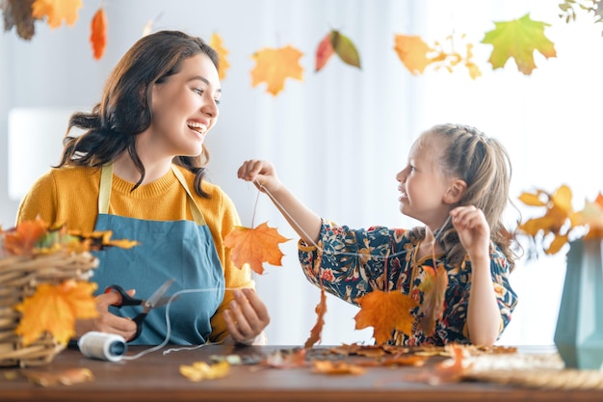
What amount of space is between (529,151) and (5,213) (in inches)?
81.7

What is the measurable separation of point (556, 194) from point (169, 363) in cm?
63

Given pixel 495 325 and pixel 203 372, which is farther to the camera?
pixel 495 325

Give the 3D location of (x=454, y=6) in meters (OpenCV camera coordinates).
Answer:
(0.57, -0.73, 2.89)

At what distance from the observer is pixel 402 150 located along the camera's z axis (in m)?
2.95

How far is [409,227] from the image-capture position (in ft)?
9.31

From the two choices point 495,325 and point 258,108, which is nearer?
point 495,325

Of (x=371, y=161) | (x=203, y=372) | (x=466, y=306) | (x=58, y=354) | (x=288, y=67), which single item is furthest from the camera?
(x=371, y=161)

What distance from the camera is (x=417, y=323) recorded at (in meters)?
1.56

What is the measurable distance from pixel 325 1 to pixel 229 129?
623 millimetres

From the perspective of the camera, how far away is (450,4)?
114 inches

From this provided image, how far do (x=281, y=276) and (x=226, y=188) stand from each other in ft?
1.34

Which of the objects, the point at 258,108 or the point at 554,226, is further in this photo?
the point at 258,108

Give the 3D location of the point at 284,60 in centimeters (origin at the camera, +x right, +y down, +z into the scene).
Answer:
(-5, -40, 219)

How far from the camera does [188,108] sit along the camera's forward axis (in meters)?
1.77

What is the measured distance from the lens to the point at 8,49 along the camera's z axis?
3.15 m

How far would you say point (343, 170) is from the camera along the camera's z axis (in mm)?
2979

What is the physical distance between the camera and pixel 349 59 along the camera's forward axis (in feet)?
4.73

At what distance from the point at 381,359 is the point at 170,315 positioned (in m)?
0.67

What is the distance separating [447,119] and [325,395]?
6.92ft

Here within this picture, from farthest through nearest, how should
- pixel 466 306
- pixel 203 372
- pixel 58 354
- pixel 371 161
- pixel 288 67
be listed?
pixel 371 161
pixel 288 67
pixel 466 306
pixel 58 354
pixel 203 372

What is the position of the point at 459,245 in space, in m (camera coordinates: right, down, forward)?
(0.32, 0.09, 1.56)

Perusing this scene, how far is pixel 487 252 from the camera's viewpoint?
137 cm
